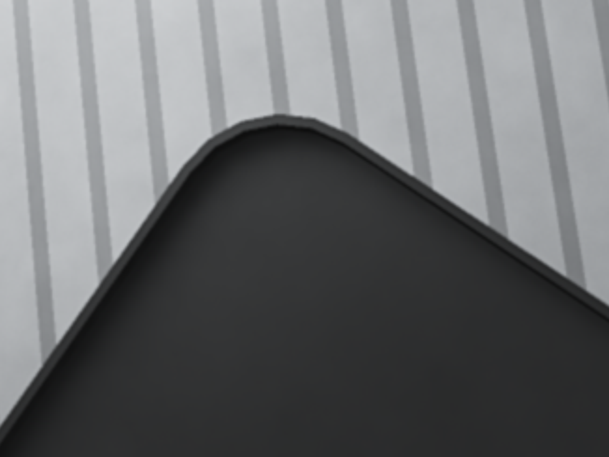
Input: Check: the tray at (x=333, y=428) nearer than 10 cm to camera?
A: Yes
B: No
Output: B: No
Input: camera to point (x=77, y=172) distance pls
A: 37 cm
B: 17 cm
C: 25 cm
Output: A: 37 cm
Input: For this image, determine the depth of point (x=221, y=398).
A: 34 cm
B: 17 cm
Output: A: 34 cm
